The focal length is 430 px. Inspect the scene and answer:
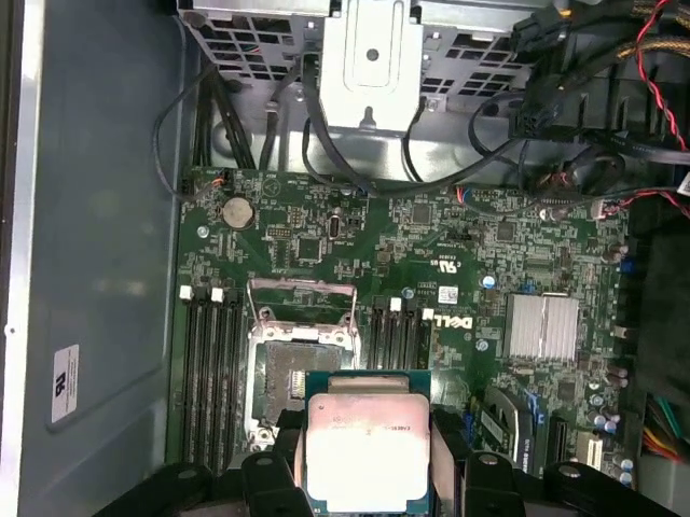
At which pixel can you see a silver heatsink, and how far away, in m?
(541, 325), 0.283 m

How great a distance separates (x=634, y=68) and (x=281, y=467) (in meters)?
0.24

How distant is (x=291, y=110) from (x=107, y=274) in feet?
0.55

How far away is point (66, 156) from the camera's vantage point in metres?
0.16

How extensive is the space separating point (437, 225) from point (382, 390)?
168mm

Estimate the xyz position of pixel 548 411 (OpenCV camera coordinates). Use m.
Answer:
(0.142, 0.103, 0.295)

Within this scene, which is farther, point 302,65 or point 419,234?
point 419,234

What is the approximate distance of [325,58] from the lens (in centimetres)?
20.5

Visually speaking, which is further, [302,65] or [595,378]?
[595,378]

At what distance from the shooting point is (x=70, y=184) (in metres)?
0.17

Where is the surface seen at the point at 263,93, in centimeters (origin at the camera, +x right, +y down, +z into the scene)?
(-5.8, -12.2, 30.3)

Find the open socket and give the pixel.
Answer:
(302, 371)

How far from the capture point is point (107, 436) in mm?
222

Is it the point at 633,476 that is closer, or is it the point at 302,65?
the point at 302,65

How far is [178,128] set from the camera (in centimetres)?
27.9

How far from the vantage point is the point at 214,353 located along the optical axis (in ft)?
0.95

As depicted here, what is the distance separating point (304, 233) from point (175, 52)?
0.14 m

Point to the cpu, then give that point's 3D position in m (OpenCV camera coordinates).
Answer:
(367, 443), at (0.007, 0.060, 0.142)

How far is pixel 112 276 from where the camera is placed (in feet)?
0.69

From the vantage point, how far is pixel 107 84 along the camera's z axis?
188 millimetres
